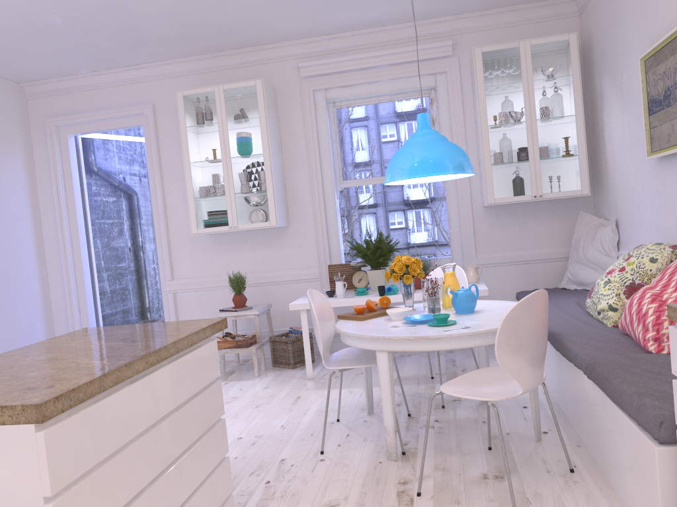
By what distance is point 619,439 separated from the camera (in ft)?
7.32

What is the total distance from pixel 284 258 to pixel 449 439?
2886 mm

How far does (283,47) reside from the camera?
214 inches

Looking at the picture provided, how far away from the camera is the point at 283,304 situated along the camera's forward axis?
221 inches

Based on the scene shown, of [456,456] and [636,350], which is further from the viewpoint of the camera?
[456,456]

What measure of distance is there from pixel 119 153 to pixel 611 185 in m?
5.02

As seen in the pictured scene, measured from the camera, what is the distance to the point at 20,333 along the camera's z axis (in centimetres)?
558

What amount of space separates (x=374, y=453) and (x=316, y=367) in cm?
207

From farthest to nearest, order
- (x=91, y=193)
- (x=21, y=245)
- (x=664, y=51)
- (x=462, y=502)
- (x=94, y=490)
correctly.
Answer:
(x=91, y=193)
(x=21, y=245)
(x=664, y=51)
(x=462, y=502)
(x=94, y=490)

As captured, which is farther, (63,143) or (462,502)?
(63,143)

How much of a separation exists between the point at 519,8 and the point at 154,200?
383 cm

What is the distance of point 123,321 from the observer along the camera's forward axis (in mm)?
6477

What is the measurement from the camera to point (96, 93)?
5824 mm

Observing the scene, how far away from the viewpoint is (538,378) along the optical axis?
238cm

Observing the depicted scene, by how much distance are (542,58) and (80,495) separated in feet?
15.0

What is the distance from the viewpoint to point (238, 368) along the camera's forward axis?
530cm

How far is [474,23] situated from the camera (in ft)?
17.0

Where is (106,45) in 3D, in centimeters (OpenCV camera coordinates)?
(-200, -179, 505)

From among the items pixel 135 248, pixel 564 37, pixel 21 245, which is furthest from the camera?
pixel 135 248

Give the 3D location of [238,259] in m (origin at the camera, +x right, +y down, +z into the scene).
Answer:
(-0.97, 0.05, 5.68)

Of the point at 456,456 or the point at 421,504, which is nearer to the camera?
the point at 421,504

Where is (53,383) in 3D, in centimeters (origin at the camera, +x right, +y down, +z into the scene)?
(-73, 33, 150)

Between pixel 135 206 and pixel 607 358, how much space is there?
5.48 m
